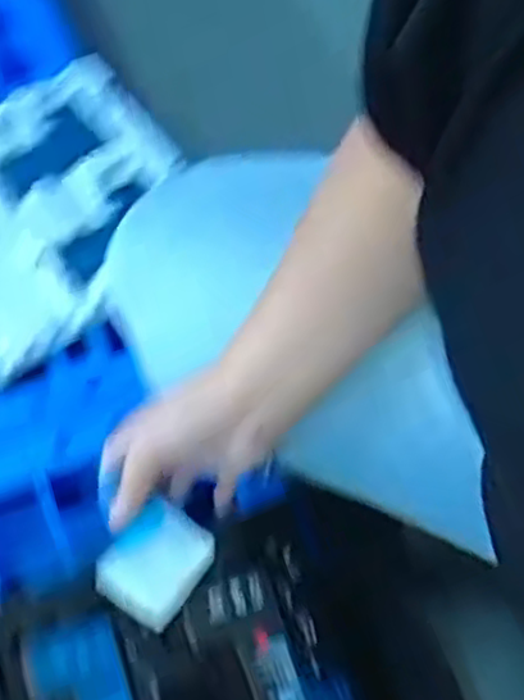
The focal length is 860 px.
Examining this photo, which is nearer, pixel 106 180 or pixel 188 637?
pixel 188 637

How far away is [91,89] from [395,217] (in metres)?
0.40

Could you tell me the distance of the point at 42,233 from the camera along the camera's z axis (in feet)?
2.25

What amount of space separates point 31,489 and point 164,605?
0.473 feet

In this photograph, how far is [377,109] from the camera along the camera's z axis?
0.28 metres

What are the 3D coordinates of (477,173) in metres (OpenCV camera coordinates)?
(0.061, -0.050, 0.253)

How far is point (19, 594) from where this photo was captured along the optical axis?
0.57 meters

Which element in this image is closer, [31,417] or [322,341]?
[322,341]

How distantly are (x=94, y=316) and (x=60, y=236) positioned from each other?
84mm

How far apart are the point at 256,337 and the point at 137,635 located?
198mm

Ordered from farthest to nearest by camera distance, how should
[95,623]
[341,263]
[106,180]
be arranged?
[106,180] → [95,623] → [341,263]

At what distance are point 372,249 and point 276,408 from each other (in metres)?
0.10

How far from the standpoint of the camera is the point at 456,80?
0.24 metres

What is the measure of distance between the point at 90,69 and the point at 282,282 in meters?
0.39

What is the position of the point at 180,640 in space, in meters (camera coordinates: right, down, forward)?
(-0.050, 0.178, 0.518)

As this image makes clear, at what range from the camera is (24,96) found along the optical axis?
0.74m

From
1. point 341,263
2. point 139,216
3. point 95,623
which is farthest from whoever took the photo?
point 139,216

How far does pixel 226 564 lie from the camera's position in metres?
0.54

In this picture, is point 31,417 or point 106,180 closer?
point 31,417

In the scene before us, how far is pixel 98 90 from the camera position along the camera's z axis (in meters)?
0.74

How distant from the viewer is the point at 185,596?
1.722 ft

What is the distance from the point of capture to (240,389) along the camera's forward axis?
47.7 cm

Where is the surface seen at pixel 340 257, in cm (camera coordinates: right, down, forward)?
(4.0, -4.8, 45.7)
